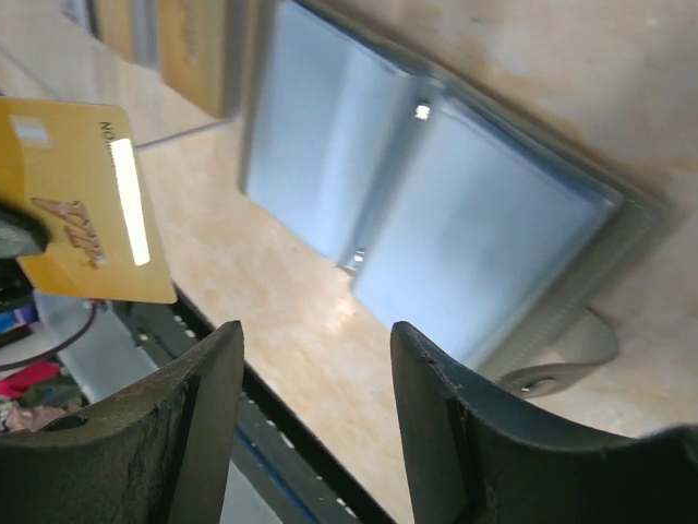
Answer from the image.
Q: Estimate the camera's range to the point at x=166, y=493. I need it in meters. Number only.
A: 0.075
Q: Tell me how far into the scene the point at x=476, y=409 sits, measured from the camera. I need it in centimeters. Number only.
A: 8.2
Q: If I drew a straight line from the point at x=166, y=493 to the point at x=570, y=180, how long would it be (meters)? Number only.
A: 0.123
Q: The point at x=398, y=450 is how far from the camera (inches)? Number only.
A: 10.3
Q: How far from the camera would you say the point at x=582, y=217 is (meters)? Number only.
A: 0.133
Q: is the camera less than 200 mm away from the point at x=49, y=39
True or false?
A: False
